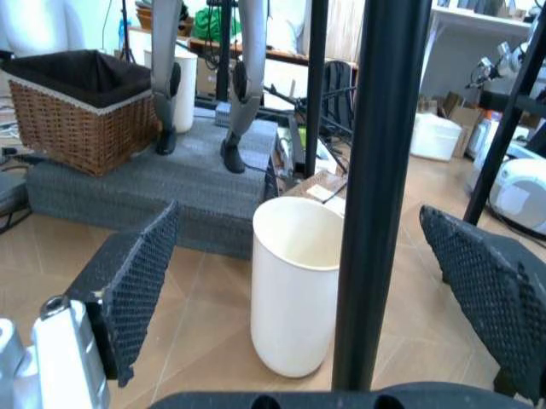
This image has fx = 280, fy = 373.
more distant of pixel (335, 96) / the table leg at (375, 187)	Pixel (335, 96).
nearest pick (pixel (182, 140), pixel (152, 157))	Pixel (152, 157).
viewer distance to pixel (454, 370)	70.7 cm.
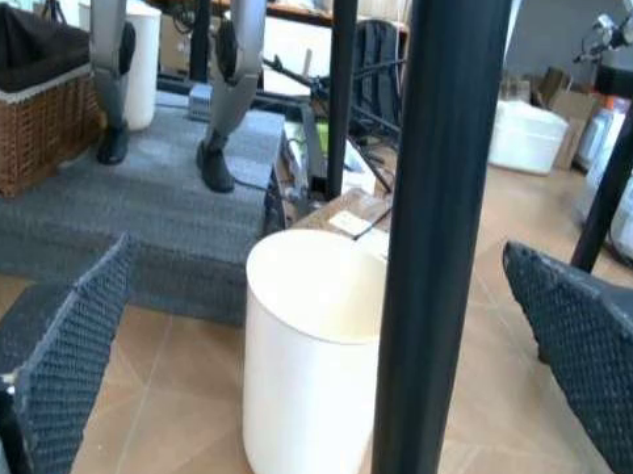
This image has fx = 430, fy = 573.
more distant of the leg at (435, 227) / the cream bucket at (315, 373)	The cream bucket.
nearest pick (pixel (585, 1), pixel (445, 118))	Pixel (445, 118).
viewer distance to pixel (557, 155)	234.2 cm.
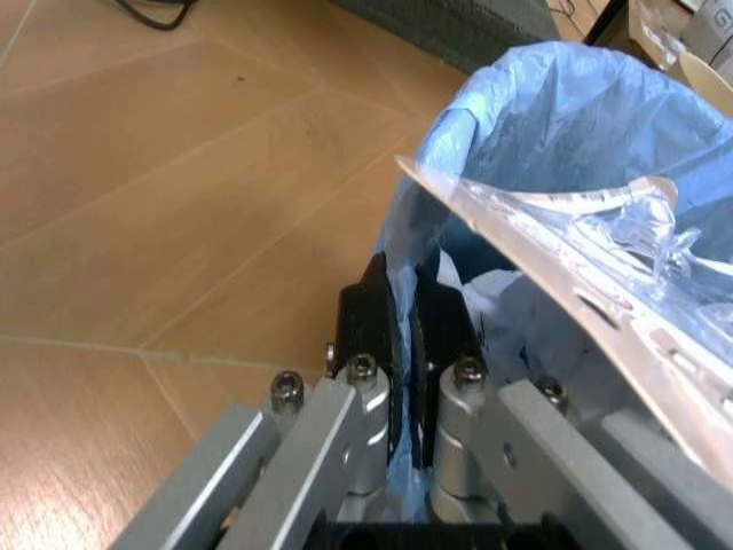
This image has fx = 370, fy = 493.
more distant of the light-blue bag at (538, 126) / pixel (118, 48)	Pixel (118, 48).
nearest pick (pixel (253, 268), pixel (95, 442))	Pixel (95, 442).
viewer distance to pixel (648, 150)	16.4 cm.
